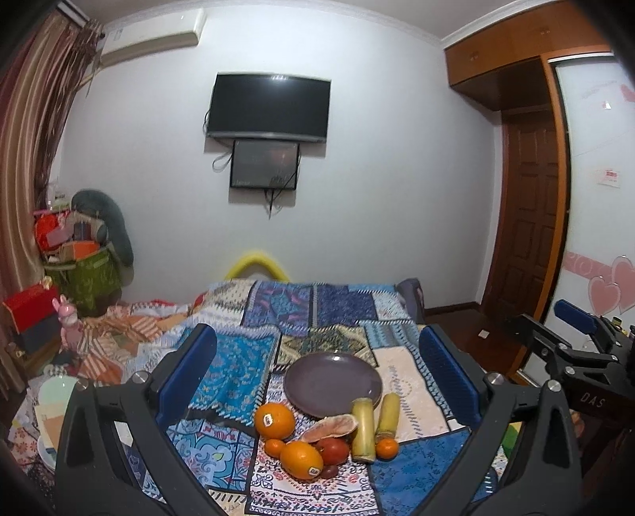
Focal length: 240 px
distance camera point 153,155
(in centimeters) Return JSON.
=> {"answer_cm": 119.5}
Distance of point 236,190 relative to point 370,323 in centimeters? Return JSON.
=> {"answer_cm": 111.8}
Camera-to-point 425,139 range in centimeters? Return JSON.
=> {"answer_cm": 157.0}
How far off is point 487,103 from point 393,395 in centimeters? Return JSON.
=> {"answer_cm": 248.8}
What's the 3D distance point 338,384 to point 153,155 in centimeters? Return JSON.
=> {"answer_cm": 159.8}
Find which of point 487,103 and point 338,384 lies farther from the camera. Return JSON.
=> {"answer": "point 487,103"}
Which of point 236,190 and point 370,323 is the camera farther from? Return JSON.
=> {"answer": "point 236,190"}
